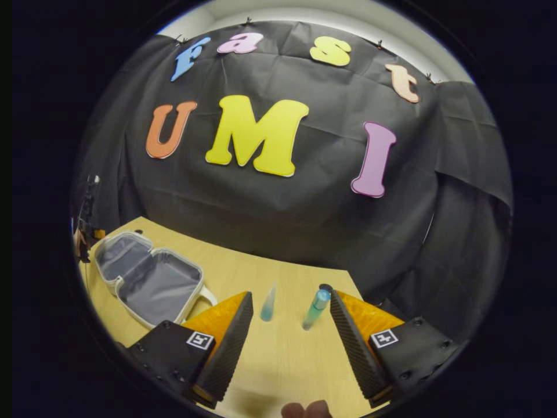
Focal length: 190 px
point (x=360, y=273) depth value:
84.5 cm
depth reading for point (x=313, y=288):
66.2 cm
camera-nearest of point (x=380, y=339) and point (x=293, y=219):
point (x=380, y=339)
